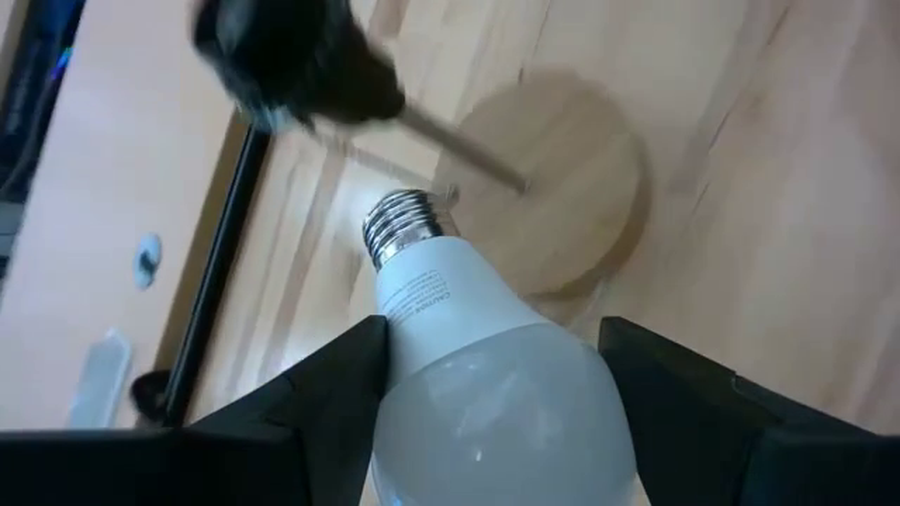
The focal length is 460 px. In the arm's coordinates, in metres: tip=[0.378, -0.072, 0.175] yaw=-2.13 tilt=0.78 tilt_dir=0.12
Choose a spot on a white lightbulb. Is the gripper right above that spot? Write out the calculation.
White lightbulb: pixel (485, 401)
Going straight down, the gripper lands at: (496, 336)
Gap right in the image ≈ 0.008 m (measured parallel to the ground, though from here the point appears left of the landing spot)
Gap up in the image ≈ -0.014 m
Image right, in the arm's axes = (cos(yaw), sin(yaw)) = (cos(-2.13), sin(-2.13)) = (-0.531, -0.848)
Image up, in the arm's axes = (-sin(yaw), cos(yaw)) = (0.848, -0.531)
Move = gap right × image right + gap up × image up = 0.008 × (-0.531, -0.848) + (-0.014) × (0.848, -0.531) = (-0.016, 0.001) m
Goal = tip + move = (0.378, -0.072) + (-0.016, 0.001) = (0.362, -0.071) m
Distance to move = √((-0.016)² + 0.001²) = 0.016 m
Lined up (within 0.02 m)? 0.016 < 0.02, so yes
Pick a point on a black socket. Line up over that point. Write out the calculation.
Black socket: pixel (288, 63)
Going straight down, the gripper lands at: (496, 336)
Gap right in the image ≈ -0.049 m
Gap up in the image ≈ 0.077 m
Image right, in the arm's axes = (cos(yaw), sin(yaw)) = (cos(-2.13), sin(-2.13)) = (-0.531, -0.848)
Image up, in the arm's axes = (-sin(yaw), cos(yaw)) = (0.848, -0.531)
Move = gap right × image right + gap up × image up = -0.049 × (-0.531, -0.848) + 0.077 × (0.848, -0.531) = (0.091, 0.001) m
Goal = tip + move = (0.378, -0.072) + (0.091, 0.001) = (0.469, -0.071) m
Distance to move = √(0.091² + 0.001²) = 0.091 m
Already lined up (within 0.02 m)? 0.091 ≥ 0.02, so no
